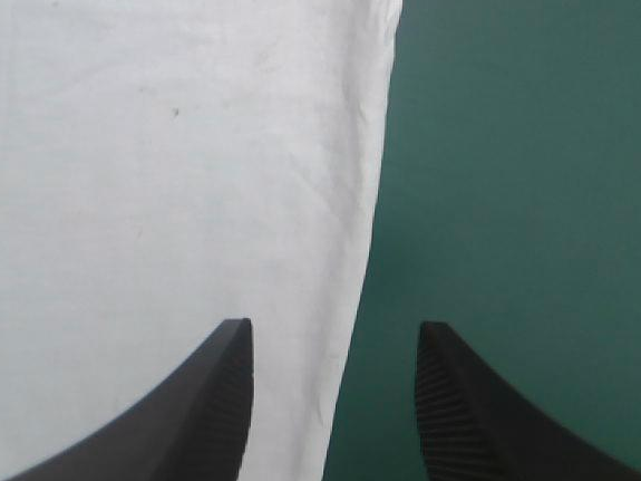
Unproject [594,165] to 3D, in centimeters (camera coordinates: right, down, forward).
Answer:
(11.5, -3.1, 22.9)

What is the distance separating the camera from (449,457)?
97 mm

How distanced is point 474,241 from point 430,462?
13.9 cm

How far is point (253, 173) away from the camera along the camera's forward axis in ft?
0.753

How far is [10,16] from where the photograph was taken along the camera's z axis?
22.0 centimetres

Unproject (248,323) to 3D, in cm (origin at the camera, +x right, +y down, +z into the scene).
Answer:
(-1.5, 1.7, 11.8)

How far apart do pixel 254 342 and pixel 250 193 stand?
0.206 feet

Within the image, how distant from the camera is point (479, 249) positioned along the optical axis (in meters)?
0.235

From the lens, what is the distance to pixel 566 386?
241mm

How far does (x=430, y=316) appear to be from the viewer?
0.780 ft

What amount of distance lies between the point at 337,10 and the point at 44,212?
14.5 cm

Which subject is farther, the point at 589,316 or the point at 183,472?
the point at 589,316

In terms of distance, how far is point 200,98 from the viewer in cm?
22.7

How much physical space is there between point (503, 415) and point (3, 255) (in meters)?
0.212

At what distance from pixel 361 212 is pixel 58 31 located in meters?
0.143

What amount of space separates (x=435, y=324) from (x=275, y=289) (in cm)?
12.4

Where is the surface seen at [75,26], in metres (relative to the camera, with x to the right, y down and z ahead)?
(-0.099, -0.087, 0.222)

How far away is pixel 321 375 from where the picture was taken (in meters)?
0.237

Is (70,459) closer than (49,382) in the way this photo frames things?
Yes

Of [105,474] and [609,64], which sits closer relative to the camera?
[105,474]

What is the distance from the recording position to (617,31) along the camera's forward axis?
0.222 meters
